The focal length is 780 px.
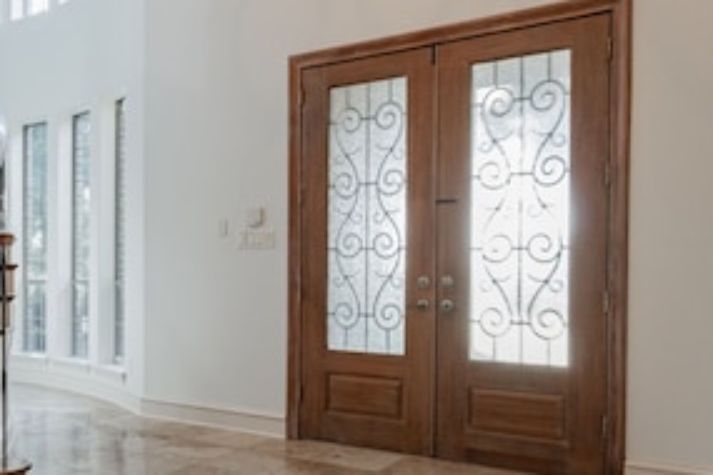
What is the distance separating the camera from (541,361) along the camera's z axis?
13.6ft

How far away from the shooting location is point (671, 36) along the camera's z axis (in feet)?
12.9

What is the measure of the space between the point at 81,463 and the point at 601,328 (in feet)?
9.32

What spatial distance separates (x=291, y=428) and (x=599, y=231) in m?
2.17

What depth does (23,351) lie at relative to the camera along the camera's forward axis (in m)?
7.48

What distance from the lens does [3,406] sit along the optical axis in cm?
353

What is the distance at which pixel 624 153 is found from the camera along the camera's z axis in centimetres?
397

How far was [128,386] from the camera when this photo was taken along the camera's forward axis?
582cm

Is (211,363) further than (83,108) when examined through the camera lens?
No

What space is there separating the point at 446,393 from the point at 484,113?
1.55m

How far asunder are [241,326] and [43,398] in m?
2.43

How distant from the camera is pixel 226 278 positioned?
16.8 feet

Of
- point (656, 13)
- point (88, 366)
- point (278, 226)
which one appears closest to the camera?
point (656, 13)

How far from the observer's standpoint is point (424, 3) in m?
4.56

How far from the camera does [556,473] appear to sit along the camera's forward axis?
13.3 feet

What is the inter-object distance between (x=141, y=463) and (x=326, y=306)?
1467 mm

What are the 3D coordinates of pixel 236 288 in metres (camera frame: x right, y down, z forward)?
(-0.81, 0.35, 5.09)

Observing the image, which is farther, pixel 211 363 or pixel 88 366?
pixel 88 366

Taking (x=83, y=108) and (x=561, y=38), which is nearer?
(x=561, y=38)

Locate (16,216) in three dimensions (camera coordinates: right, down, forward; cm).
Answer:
(-344, -21, 749)

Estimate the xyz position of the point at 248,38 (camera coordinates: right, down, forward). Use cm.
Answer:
(-72, -129, 512)

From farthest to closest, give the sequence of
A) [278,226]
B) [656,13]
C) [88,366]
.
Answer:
[88,366], [278,226], [656,13]

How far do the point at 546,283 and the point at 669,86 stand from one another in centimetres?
108
